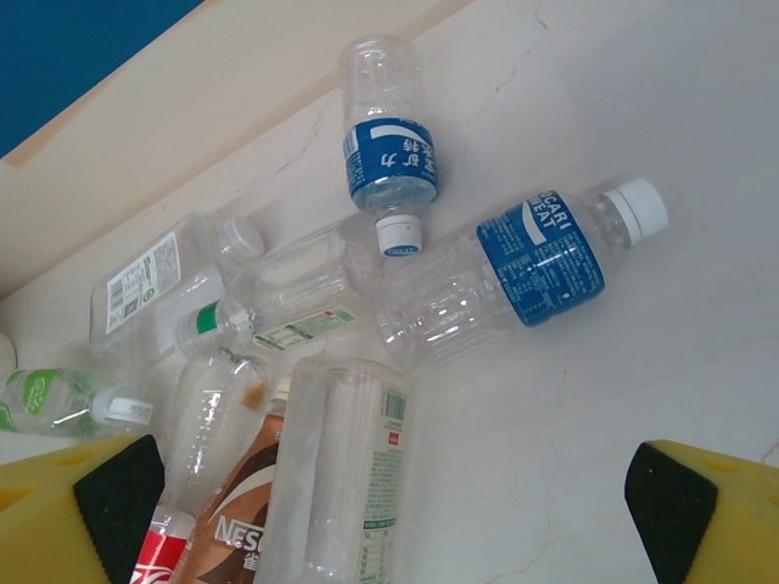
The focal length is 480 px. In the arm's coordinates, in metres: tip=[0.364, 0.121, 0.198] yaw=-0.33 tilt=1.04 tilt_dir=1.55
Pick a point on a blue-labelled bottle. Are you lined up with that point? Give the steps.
Blue-labelled bottle: at (387, 146)
Going straight down, the gripper lands at: (559, 515)
Gap right in the picture ≈ -0.066 m
Gap up in the picture ≈ 0.224 m
Picture right, in the arm's axes = (cos(yaw), sin(yaw)) = (cos(-0.33), sin(-0.33)) = (0.946, -0.324)
Picture up, in the arm's axes = (-sin(yaw), cos(yaw)) = (0.324, 0.946)
Move = gap right × picture right + gap up × picture up = -0.066 × (0.946, -0.324) + 0.224 × (0.324, 0.946) = (0.010, 0.233) m
New position = tip + move = (0.364, 0.121) + (0.010, 0.233) = (0.374, 0.354) m
Length of the move = √(0.010² + 0.233²) = 0.233 m
Lined up (within 0.02 m)? 0.233 ≥ 0.02, so no
